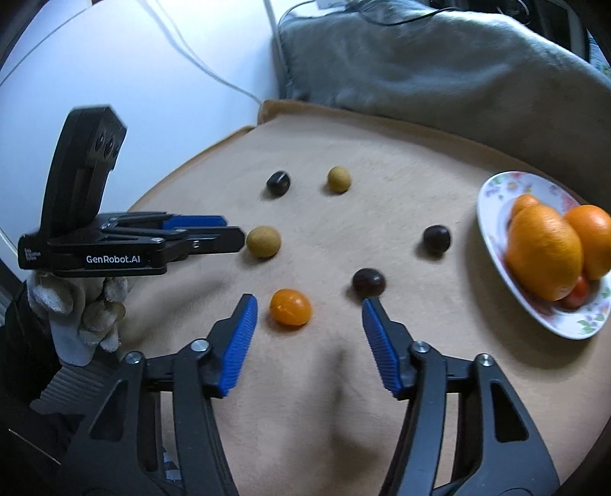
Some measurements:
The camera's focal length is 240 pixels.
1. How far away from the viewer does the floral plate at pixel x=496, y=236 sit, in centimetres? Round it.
14 centimetres
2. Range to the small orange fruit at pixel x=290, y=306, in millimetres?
143 millimetres
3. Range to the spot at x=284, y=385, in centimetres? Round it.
13 centimetres
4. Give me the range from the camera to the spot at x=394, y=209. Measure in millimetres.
207 millimetres
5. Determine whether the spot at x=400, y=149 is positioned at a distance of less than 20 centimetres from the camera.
no
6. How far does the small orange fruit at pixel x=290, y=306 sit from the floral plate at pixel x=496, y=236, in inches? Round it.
7 inches
